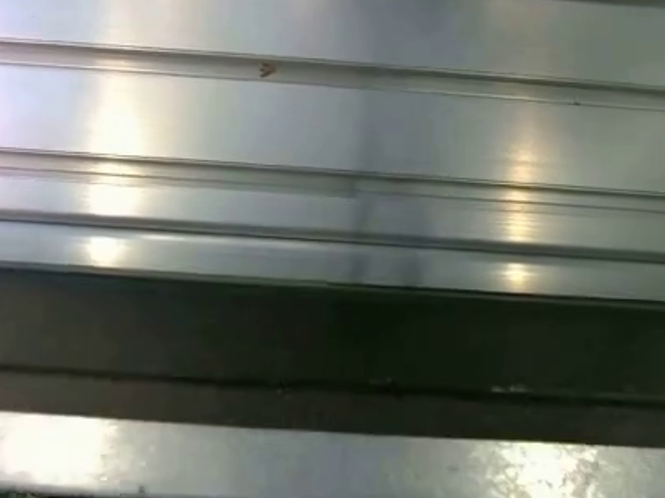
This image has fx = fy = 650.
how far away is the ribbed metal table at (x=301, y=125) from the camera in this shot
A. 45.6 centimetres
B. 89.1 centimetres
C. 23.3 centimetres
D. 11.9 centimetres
C
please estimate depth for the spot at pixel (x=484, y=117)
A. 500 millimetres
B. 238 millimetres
B
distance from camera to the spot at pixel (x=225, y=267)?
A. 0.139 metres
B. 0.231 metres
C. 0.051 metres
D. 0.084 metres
B
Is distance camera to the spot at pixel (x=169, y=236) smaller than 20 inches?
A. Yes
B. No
A
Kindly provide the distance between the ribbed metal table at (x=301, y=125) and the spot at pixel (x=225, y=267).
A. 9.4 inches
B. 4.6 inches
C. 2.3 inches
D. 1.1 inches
C
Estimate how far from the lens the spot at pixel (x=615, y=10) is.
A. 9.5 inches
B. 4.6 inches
A
